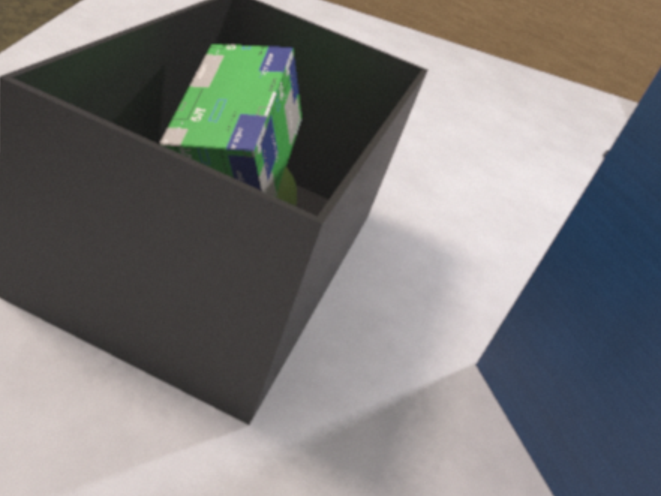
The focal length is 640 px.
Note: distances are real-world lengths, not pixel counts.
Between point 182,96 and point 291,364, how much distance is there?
0.882ft

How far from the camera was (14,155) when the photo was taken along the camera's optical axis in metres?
0.374

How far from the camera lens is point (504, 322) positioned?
1.672 feet

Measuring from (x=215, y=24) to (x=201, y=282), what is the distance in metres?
0.303

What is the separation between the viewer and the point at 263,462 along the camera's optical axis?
41.0 cm

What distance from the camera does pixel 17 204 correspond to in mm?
394

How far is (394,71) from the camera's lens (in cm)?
57.8

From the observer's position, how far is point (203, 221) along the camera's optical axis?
0.353 m

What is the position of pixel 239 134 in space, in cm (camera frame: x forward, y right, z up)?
(44.0, -6.4, 7.9)

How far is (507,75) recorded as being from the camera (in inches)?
47.71

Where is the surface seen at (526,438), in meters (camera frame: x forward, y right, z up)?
(0.485, 0.145, -0.140)

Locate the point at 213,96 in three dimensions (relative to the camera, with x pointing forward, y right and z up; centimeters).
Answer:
(46.9, -8.7, 11.3)

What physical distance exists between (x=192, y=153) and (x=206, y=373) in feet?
0.492

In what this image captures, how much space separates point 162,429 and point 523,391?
263mm

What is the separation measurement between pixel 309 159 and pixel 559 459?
14.06 inches

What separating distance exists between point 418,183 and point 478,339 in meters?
0.251

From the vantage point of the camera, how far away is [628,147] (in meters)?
0.405

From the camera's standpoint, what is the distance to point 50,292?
426 mm
